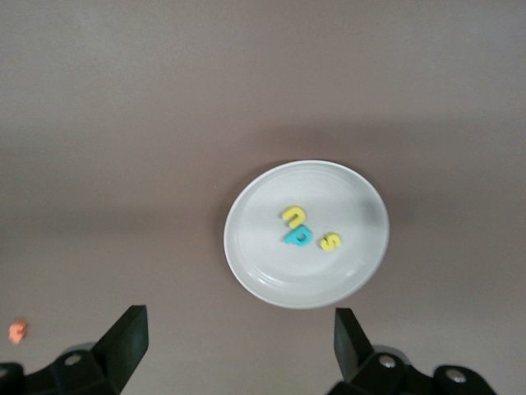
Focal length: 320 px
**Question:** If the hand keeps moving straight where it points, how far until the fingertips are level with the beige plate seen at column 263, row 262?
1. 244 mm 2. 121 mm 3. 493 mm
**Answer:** 1.

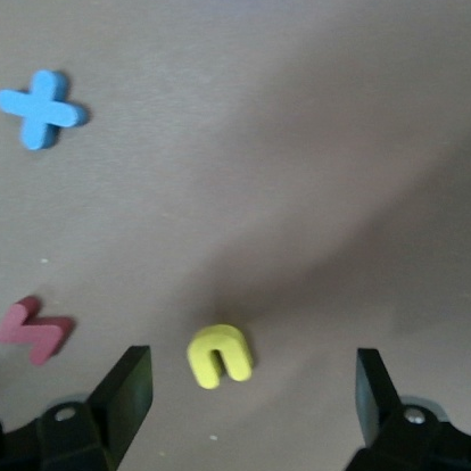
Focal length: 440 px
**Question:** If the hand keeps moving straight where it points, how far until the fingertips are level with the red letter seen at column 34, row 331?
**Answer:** 24 mm.

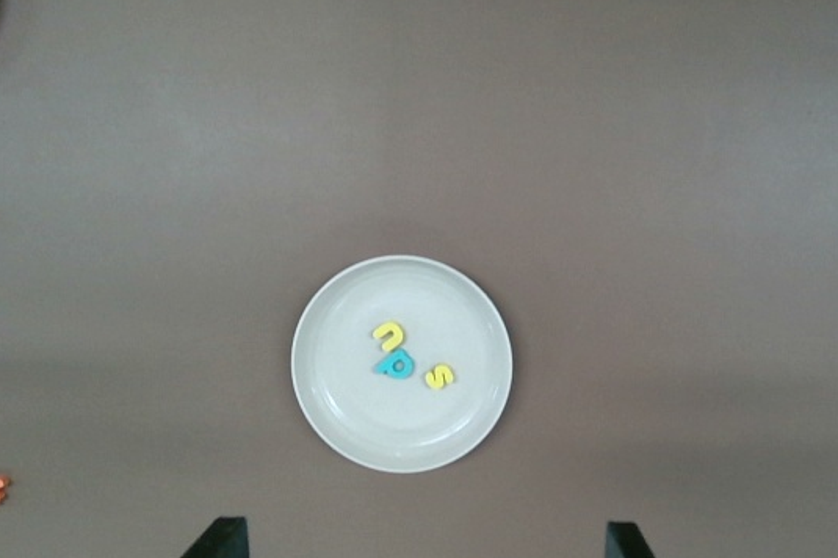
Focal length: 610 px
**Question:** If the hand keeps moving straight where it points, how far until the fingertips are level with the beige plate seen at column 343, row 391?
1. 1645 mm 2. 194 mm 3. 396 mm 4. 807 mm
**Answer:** 3.

